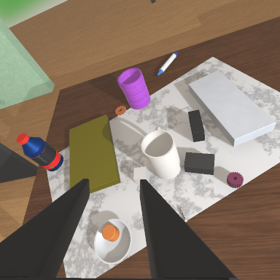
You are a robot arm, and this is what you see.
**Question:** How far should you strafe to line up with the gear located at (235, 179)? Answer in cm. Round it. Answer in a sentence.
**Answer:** With respect to the gripper tips, the lateral displacement of the gear located at (235, 179) is 23 centimeters to the right.

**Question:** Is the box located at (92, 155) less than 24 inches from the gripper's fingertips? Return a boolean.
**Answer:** True

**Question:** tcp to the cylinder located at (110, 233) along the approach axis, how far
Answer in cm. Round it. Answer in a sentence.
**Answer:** The gripper's remaining advance to be level with the cylinder located at (110, 233) is 21 centimeters.

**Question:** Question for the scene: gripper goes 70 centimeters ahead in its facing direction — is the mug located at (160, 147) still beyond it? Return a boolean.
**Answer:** False

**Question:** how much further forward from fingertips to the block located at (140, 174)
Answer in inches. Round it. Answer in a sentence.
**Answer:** To be level with the block located at (140, 174), the gripper must still advance 11 inches.

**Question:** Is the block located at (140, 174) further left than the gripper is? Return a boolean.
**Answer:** False

